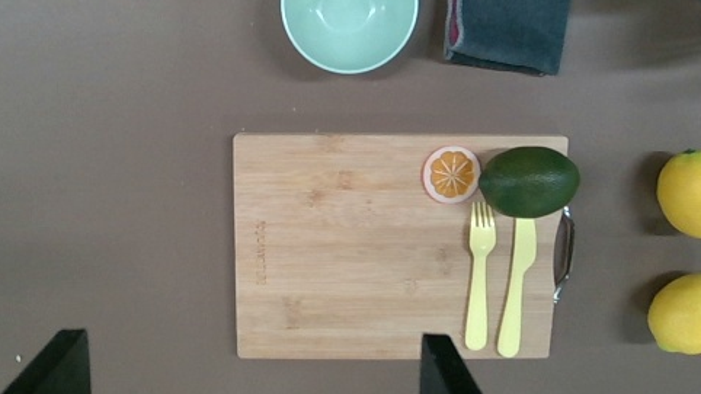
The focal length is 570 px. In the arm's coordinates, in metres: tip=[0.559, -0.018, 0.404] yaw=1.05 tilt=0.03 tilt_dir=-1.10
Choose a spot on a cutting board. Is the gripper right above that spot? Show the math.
Cutting board: at (354, 263)
Going straight down, the gripper lands at: (289, 146)
Gap right in the picture ~ 0.065 m
Gap up in the picture ~ -0.123 m
Picture right, in the arm's axes = (cos(yaw), sin(yaw)) = (cos(1.05), sin(1.05)) = (0.498, 0.867)
Picture up, in the arm's axes = (-sin(yaw), cos(yaw)) = (-0.867, 0.498)
Move = gap right * picture right + gap up * picture up = 0.065 * (0.498, 0.867) + (-0.123) * (-0.867, 0.498) = (0.139, -0.005) m
Target = tip + move = (0.559, -0.018) + (0.139, -0.005) = (0.698, -0.023) m
Distance to move = sqrt(0.139**2 + (-0.005)**2) = 0.139 m
Lined up (within 0.02 m)? 0.139 >= 0.02, so no
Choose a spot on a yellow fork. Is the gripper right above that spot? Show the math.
Yellow fork: at (483, 237)
Going straight down, the gripper lands at: (289, 146)
Gap right in the picture ~ 0.193 m
Gap up in the picture ~ -0.093 m
Picture right, in the arm's axes = (cos(yaw), sin(yaw)) = (cos(1.05), sin(1.05)) = (0.498, 0.867)
Picture up, in the arm's axes = (-sin(yaw), cos(yaw)) = (-0.867, 0.498)
Move = gap right * picture right + gap up * picture up = 0.193 * (0.498, 0.867) + (-0.093) * (-0.867, 0.498) = (0.177, 0.121) m
Target = tip + move = (0.559, -0.018) + (0.177, 0.121) = (0.736, 0.103) m
Distance to move = sqrt(0.177**2 + 0.121**2) = 0.214 m
Lined up (within 0.02 m)? 0.214 >= 0.02, so no
